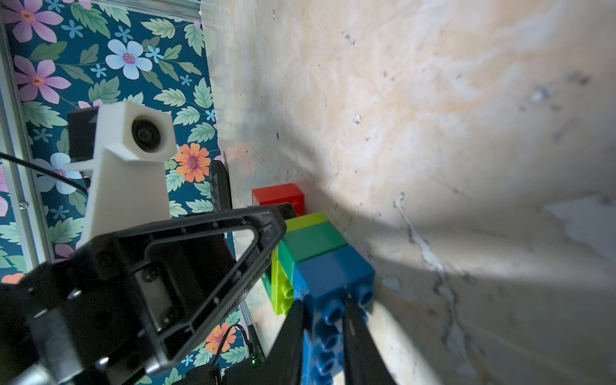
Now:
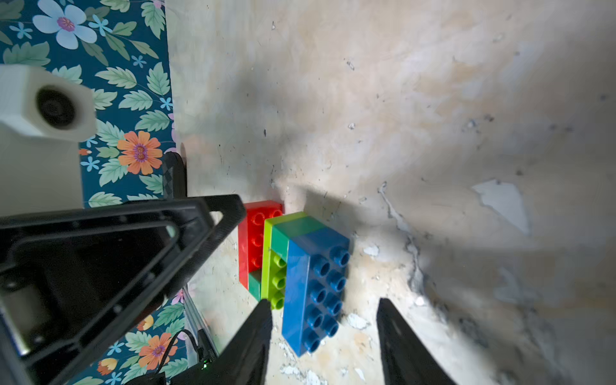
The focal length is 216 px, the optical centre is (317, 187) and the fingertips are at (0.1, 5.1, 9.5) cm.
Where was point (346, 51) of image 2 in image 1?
[343, 21]
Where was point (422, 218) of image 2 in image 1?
[458, 251]
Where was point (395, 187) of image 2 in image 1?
[416, 200]
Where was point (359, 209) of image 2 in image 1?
[373, 227]
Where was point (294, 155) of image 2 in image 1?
[304, 159]
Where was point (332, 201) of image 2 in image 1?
[343, 215]
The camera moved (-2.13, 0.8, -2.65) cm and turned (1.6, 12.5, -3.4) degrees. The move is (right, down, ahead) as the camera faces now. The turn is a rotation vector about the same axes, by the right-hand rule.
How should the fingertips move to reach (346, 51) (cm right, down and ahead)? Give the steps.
In image 1: (343, 21)
Lens distortion: small
Corrected for the turn = (343, 21) rotated by (-1.6, -12.5, 3.4) degrees = (305, 32)
Disparity in x = 305 - 346 = -41 px
Pixels from centre = 305 - 317 = -12 px
Depth = (focal length × move right - pixels from centre × move ahead) / disparity = (216 × (-2.13) - (-12) × (-2.65)) / (-41) = (-460.08 - 31.8) / (-41) = -491.88 / (-41) = 12.0 cm
Right of the camera ≈ 1.6 cm
Down from the camera ≈ -7.1 cm
From the fingertips = (right, down, depth) - fingertips = (1.6, -7.1, 12.0) - (0.1, 5.1, 9.5) = (1.5, -12.2, 2.5) cm
Between the fingers? no
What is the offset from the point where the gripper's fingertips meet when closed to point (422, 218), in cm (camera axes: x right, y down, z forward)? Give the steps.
In image 1: (458, 251)
Lens distortion: small
Corrected for the turn = (458, 251) rotated by (-1.6, -12.5, 3.4) degrees = (396, 257)
Disparity in y = 257 - 218 = 39 px
Pixels from centre = 257 - 187 = 70 px
Depth = (focal length × move down - pixels from centre × move ahead) / disparity = (216 × 0.8 - 70 × (-2.65)) / 39 = (172.8 - (-185.5)) / 39 = 358.3 / 39 = 9.2 cm
Right of the camera = (x - centre x) × depth / focal length = (422 - 317) × 9.2 / 216 = 4.5 cm
Down from the camera = (y - centre y) × depth / focal length = (218 - 187) × 9.2 / 216 = 1.3 cm
From the fingertips = (right, down, depth) - fingertips = (4.5, 1.3, 9.2) - (0.1, 5.1, 9.5) = (4.4, -3.8, -0.3) cm
Between the fingers? no
